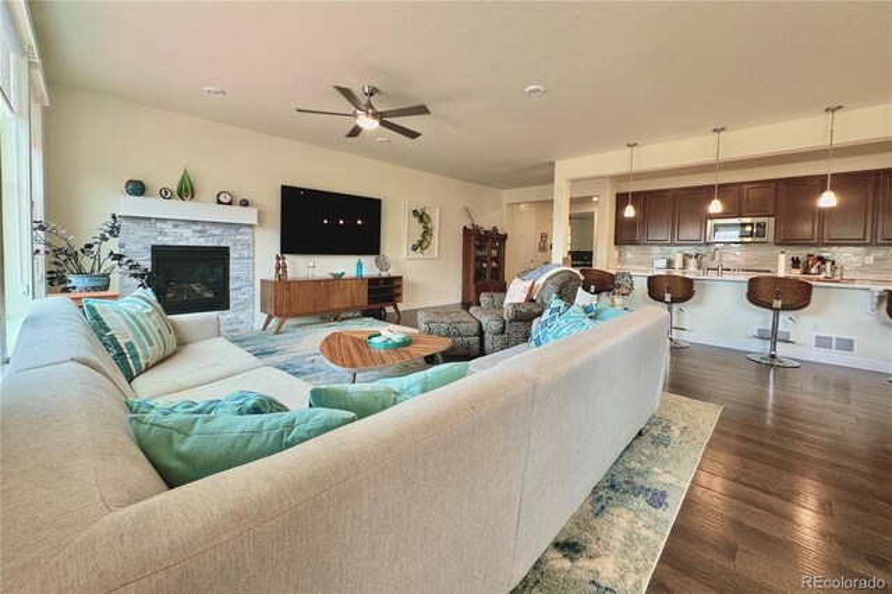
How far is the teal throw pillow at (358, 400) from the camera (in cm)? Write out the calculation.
Opposite edges: (308, 403), (397, 399)
Physical size ~ 22.9 cm
Apparent size = sqrt((397 - 308)**2 + (403 - 399)**2) = 89 px
Focal length ~ 390 px
Depth = focal length * physical size / apparent size = 390 * 22.9 / 89 = 100.3 cm
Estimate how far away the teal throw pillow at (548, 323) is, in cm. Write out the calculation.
Opposite edges: (563, 298), (530, 347)
Physical size ~ 38.3 cm
Apparent size = sqrt((563 - 530)**2 + (347 - 298)**2) = 59 px
Depth = focal length * physical size / apparent size = 390 * 38.3 / 59 = 253.2 cm
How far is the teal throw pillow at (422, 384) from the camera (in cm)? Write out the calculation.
Opposite edges: (378, 384), (467, 362)
Physical size ~ 27.7 cm
Apparent size = sqrt((467 - 378)**2 + (384 - 362)**2) = 92 px
Depth = focal length * physical size / apparent size = 390 * 27.7 / 92 = 117.4 cm
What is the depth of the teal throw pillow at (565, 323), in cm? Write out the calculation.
Opposite edges: (533, 335), (594, 312)
Physical size ~ 37.4 cm
Apparent size = sqrt((594 - 533)**2 + (335 - 312)**2) = 65 px
Depth = focal length * physical size / apparent size = 390 * 37.4 / 65 = 224.4 cm
